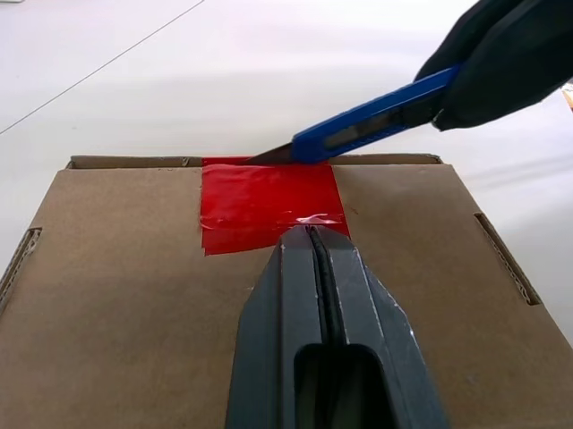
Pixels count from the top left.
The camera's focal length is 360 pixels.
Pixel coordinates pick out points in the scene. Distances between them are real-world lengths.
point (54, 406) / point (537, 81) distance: 14.9 cm
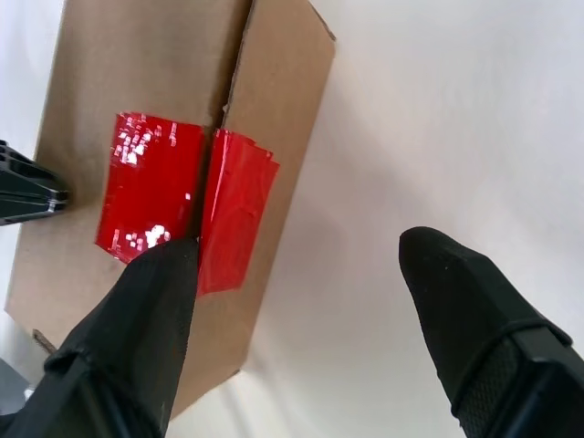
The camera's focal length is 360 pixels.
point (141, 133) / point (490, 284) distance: 9.5 cm
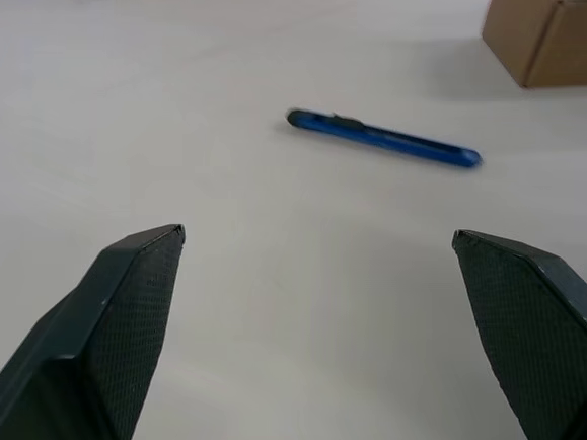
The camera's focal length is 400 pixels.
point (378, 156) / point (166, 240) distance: 19.8 cm
